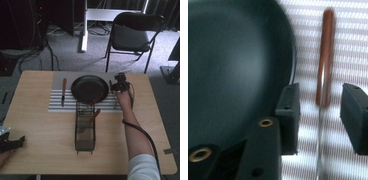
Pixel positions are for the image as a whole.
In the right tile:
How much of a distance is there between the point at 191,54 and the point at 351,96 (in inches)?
7.01

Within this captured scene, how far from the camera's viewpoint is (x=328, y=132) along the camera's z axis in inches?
5.55

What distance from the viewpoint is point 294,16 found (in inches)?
7.06

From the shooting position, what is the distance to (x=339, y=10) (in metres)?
0.17

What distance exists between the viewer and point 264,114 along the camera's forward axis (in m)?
0.13

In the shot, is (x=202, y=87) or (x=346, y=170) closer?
(x=346, y=170)

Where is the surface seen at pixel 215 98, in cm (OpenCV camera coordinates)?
(-6.0, 0.9, 17.3)

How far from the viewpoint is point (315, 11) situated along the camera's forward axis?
0.17 metres

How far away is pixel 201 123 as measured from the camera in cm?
17.0

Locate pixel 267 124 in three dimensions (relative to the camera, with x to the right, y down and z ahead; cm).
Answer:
(-0.4, 1.6, 7.6)

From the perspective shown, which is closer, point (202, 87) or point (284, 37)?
point (284, 37)

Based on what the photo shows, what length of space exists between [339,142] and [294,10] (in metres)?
0.15

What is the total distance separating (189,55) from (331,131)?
0.17 m

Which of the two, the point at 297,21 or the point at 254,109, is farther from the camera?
the point at 297,21

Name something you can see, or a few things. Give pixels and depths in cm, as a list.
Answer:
- brown handle (326, 56): 15.2 cm

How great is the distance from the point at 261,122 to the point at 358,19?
151 mm

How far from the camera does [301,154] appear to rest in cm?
14.3

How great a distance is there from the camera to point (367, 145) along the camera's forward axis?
0.07m
